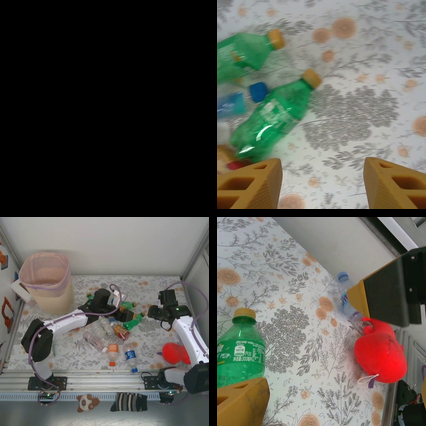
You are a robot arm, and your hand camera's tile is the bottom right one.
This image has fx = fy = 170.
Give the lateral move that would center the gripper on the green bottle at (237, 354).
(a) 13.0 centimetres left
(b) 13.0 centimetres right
a
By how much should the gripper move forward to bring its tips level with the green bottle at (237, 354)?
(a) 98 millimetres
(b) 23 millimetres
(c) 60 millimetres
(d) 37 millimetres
a
